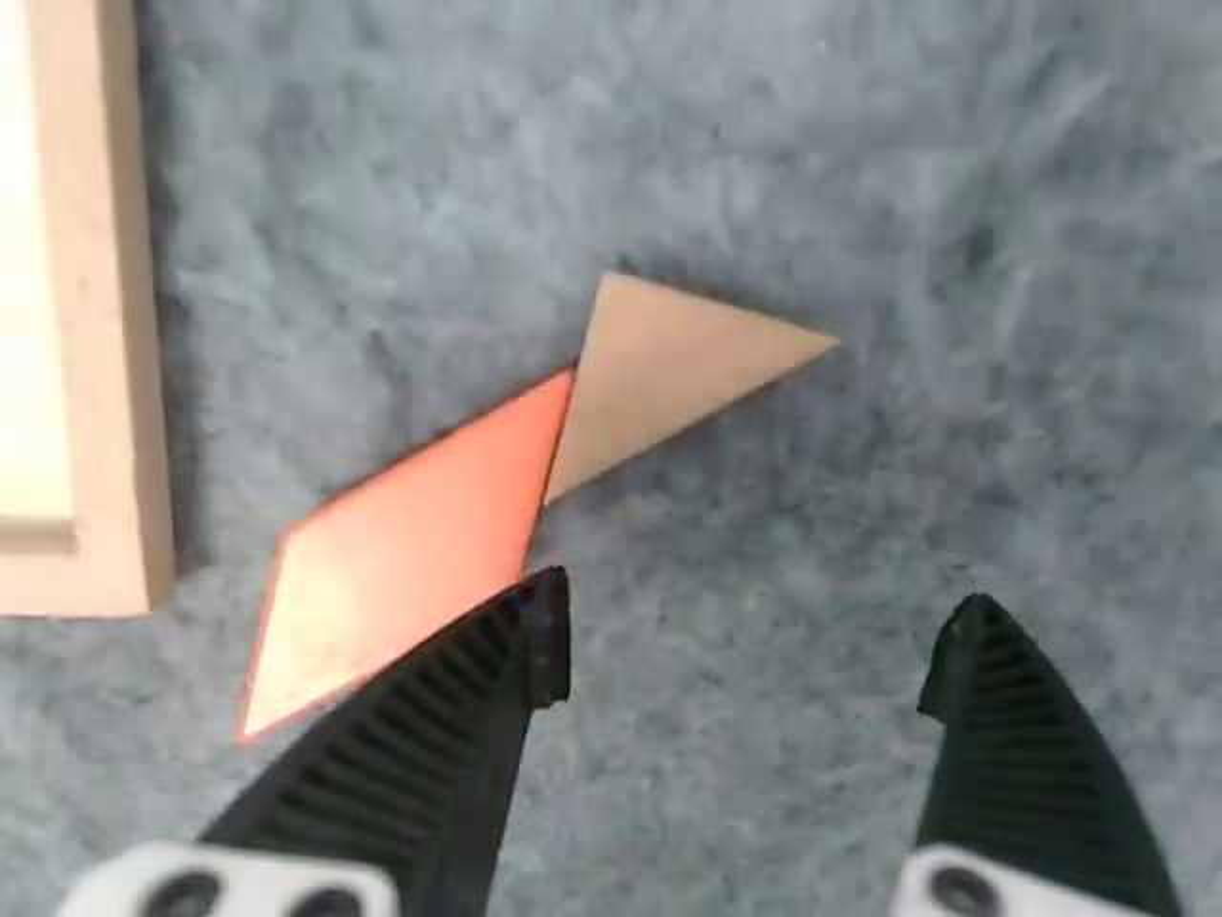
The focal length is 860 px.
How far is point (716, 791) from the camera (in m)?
0.143
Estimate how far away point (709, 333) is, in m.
0.120
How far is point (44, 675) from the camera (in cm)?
13.7
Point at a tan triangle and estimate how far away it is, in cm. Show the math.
Pixel: (669, 383)
Edges: (613, 274), (692, 422)
Size in the image = sqrt((692 - 613)^2 + (422 - 274)^2) = 168 px
Physical size ≈ 2.4 cm
Depth = focal length * physical size / size in the image = 860 * 2.4 / 168 = 12.3 cm
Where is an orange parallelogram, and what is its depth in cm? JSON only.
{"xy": [403, 554], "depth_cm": 12.6}
